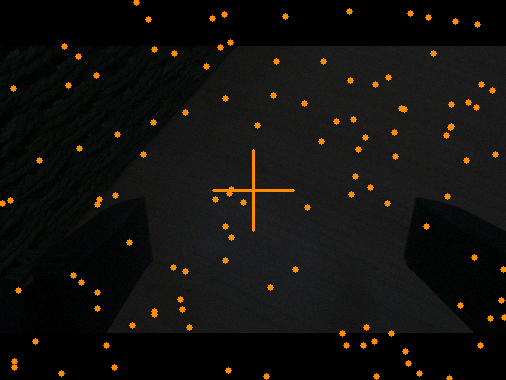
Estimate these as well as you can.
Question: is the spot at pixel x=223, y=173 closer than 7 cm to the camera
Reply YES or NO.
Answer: NO

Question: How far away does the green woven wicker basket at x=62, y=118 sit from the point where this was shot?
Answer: 10.5 cm

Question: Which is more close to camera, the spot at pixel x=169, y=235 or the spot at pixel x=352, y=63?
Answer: The spot at pixel x=169, y=235

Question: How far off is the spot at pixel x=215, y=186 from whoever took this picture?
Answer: 14.2 cm

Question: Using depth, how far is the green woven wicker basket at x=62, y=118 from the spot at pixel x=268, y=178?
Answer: 9.3 cm

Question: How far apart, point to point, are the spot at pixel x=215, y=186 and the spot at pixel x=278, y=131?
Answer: 5.0 cm

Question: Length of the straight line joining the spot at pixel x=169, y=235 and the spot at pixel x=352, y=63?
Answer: 16.3 cm

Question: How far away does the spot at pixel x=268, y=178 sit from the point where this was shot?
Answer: 14.4 cm

